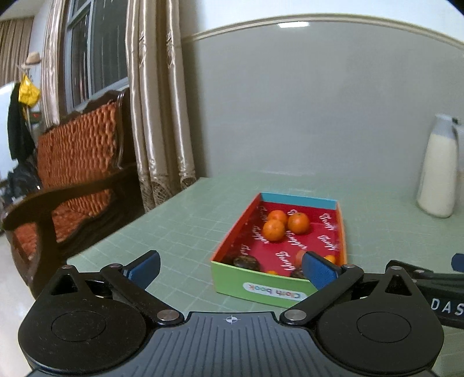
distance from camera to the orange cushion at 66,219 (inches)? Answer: It's 33.4 inches away.
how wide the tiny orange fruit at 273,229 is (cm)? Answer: Maybe 4.0 centimetres.
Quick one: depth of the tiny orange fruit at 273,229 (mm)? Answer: The depth is 370 millimetres.
